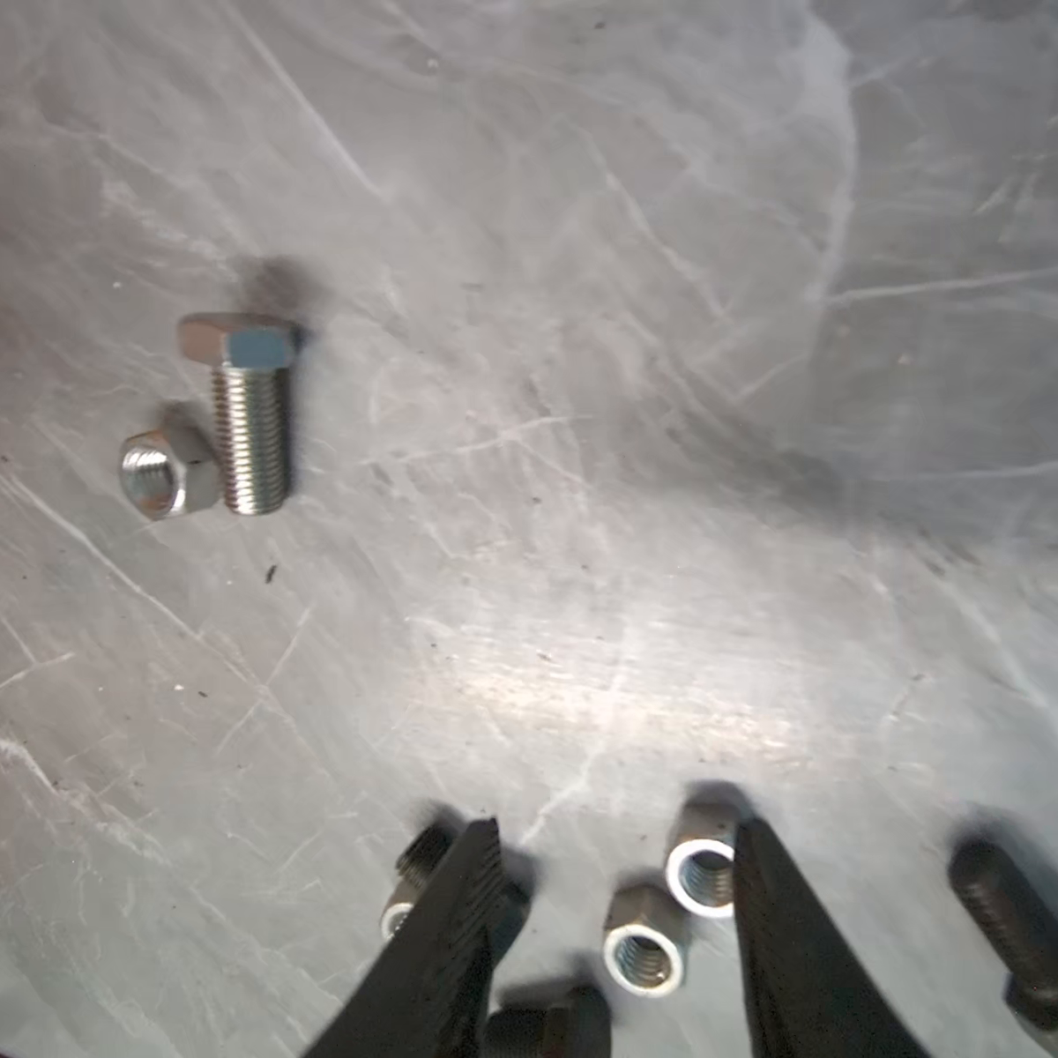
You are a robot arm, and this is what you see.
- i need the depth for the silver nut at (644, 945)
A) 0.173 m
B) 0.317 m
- A)
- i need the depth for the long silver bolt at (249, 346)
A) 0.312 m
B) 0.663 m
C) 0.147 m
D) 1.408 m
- C)
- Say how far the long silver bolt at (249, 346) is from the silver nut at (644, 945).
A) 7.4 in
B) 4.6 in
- A)
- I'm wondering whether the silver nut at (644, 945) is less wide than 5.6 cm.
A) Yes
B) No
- A)
